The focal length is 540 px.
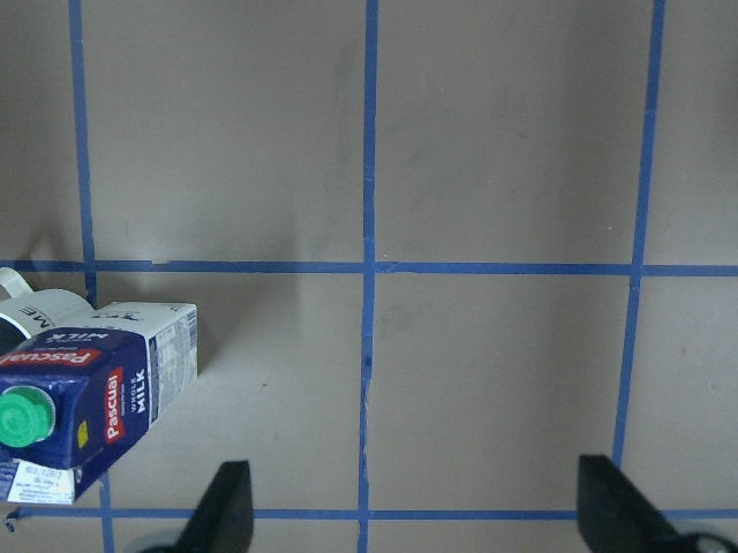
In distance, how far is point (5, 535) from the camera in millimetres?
511

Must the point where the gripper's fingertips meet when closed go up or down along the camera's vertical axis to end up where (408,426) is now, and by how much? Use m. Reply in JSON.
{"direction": "down", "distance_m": 0.081}

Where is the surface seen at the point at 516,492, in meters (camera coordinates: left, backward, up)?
(-0.137, -0.508, -0.205)

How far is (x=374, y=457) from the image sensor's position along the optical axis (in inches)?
19.71

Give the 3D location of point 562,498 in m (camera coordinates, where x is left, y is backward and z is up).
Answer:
(-0.182, -0.510, -0.211)

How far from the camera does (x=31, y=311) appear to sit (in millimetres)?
402

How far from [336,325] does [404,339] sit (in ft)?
0.204

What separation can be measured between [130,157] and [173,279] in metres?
0.109

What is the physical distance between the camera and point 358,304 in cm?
47.6

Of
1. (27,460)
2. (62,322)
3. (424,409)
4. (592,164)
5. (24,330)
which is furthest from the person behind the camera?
(424,409)

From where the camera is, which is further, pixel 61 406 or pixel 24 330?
pixel 24 330

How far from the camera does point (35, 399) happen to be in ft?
0.940

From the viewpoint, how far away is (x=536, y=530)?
0.515 meters

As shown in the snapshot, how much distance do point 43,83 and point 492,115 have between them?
0.375 m

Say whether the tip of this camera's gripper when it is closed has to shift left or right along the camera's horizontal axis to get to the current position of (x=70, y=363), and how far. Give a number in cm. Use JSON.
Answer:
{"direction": "left", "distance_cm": 18.3}

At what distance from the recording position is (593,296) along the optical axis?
0.477 meters

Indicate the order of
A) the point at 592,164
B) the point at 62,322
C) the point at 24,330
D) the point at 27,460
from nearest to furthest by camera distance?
1. the point at 27,460
2. the point at 24,330
3. the point at 62,322
4. the point at 592,164

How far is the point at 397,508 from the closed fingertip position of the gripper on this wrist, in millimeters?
386

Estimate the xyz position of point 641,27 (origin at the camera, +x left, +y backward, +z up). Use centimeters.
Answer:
(-22.3, -44.0, 20.6)

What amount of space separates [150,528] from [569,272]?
0.457 m

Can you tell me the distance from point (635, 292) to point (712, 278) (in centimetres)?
6.9

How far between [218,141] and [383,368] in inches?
9.61

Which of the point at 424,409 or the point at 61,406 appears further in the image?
the point at 424,409

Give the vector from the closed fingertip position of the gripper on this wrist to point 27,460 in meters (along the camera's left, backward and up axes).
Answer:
(0.199, -0.129, -0.042)

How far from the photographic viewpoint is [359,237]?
1.530 ft

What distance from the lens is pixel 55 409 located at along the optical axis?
0.291m

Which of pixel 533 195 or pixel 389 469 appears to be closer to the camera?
pixel 533 195
